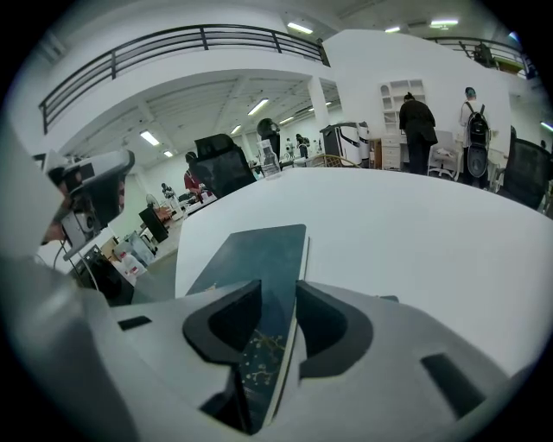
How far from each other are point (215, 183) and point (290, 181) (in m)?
0.695

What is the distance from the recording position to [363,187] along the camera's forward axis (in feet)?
0.898

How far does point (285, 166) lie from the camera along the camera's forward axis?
1039mm

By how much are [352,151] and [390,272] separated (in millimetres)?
2770

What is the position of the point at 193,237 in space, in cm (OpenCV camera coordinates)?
(-21.5, 5.5, 29.8)

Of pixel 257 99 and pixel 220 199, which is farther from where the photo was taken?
pixel 257 99

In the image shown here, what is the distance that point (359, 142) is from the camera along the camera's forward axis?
7.047 ft

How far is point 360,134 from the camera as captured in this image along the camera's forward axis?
2251 mm

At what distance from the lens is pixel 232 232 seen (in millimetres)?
264

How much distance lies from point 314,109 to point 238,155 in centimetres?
267.3

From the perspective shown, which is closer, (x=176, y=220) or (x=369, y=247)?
(x=369, y=247)

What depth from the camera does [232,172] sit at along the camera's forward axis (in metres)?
1.030

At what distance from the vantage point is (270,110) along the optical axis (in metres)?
4.107

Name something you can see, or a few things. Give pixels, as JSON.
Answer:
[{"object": "notebook", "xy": [258, 255]}]

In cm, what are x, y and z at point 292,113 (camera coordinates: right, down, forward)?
(66.8, -471.6, 500.8)

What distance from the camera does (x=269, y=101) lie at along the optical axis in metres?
3.591

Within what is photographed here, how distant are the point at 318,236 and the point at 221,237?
0.634 ft

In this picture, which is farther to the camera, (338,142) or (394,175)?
(338,142)
